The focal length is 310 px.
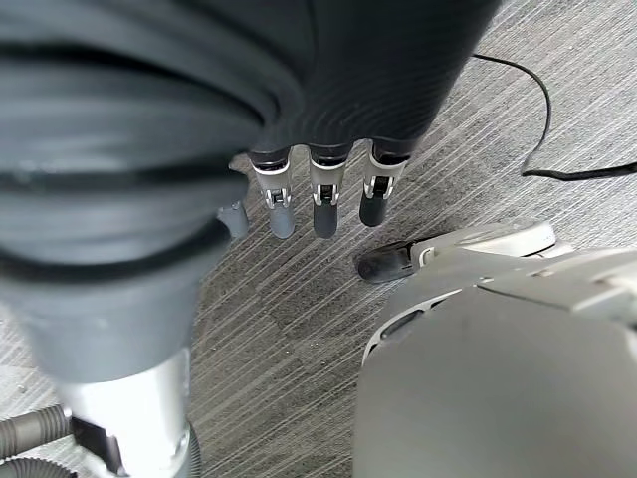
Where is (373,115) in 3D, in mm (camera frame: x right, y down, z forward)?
(19, -38, 85)

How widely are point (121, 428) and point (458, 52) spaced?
10.8cm

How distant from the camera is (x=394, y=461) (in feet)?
0.341

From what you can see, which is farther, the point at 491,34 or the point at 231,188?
the point at 491,34

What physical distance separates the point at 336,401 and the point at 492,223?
1.509ft

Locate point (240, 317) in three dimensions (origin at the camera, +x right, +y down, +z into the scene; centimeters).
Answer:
(-14.0, 13.7, 70.5)

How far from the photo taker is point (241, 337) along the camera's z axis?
708mm

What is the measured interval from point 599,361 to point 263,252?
1.981ft

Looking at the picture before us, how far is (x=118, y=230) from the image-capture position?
0.154ft

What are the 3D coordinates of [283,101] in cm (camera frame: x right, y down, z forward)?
(-0.4, -3.5, 7.0)

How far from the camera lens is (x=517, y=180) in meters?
0.547

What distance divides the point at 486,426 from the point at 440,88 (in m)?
0.115

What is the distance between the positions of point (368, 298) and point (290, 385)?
26.0 centimetres

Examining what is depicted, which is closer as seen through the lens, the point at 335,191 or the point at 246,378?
the point at 335,191

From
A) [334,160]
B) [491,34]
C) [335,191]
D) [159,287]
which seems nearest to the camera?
[159,287]

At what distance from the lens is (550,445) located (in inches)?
3.92

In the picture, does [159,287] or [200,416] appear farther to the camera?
[200,416]

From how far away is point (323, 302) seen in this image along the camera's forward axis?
65.1cm

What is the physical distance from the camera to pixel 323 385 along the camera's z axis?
665 mm

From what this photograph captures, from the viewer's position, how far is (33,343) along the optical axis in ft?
0.169

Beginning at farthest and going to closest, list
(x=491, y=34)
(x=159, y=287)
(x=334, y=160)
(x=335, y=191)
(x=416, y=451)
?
(x=491, y=34) > (x=335, y=191) > (x=334, y=160) > (x=416, y=451) > (x=159, y=287)

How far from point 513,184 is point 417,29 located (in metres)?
0.601

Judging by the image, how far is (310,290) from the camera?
0.658m
